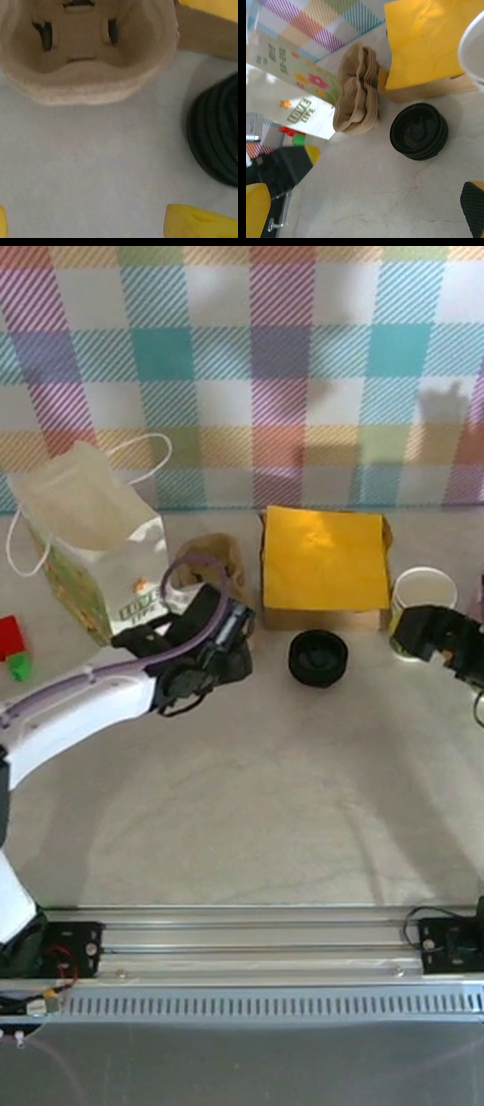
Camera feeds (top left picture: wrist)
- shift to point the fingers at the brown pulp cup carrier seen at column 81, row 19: Left: 0.001 m; up: 0.045 m
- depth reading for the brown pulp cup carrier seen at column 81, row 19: 0.200 m
